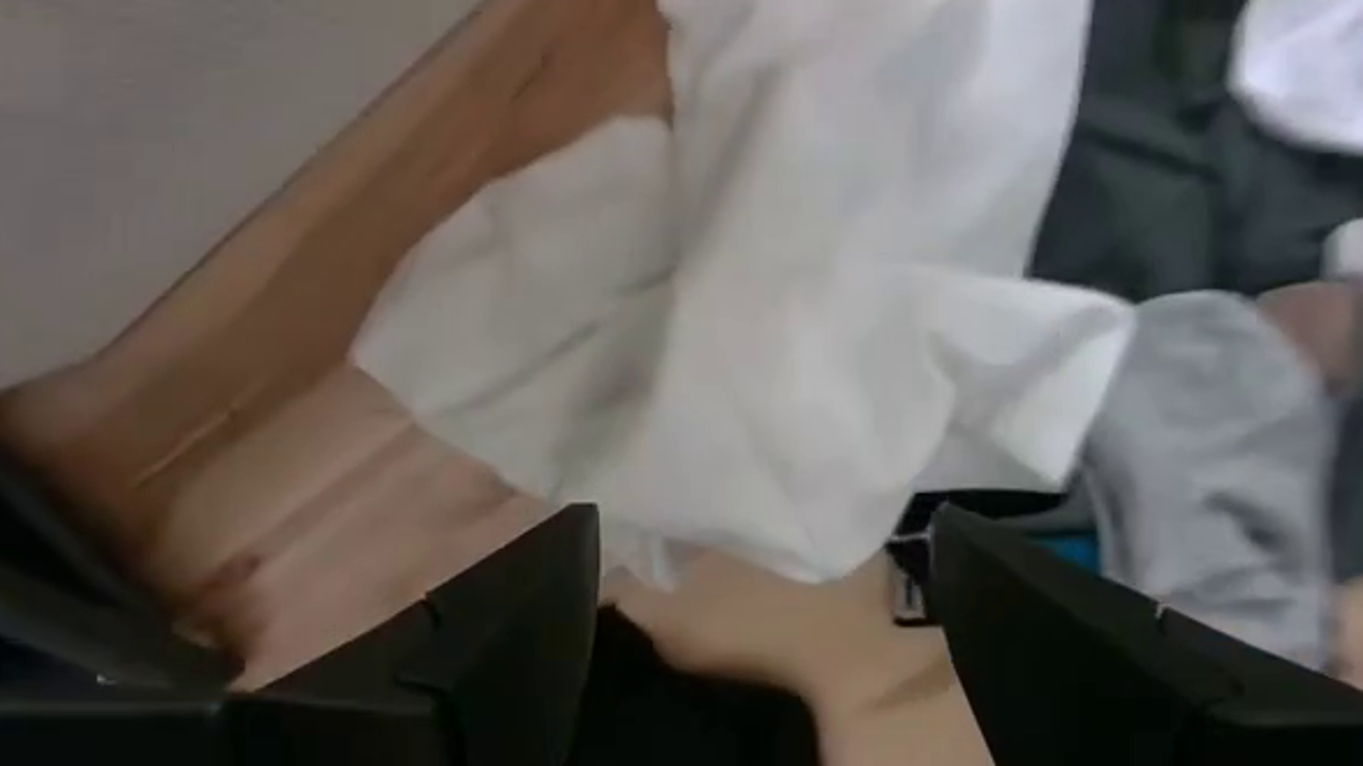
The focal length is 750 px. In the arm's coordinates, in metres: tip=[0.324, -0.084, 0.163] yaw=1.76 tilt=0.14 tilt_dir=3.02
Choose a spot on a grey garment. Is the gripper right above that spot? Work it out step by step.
Grey garment: pixel (1216, 429)
Spot straight below the gripper: (708, 385)
Error right in the image ≈ 0.155 m
Error up in the image ≈ -0.010 m
Image right, in the arm's axes = (cos(yaw), sin(yaw)) = (cos(1.76), sin(1.76)) = (-0.188, 0.982)
Image up, in the arm's axes = (-sin(yaw), cos(yaw)) = (-0.982, -0.188)
Move = error right × image right + error up × image up = 0.155 × (-0.188, 0.982) + (-0.010) × (-0.982, -0.188) = (-0.019, 0.154) m
New position = tip + move = (0.324, -0.084) + (-0.019, 0.154) = (0.305, 0.070) m
Distance to move = √((-0.019)² + 0.154²) = 0.155 m
Lined up (within 0.02 m)? 0.155 ≥ 0.02, so no
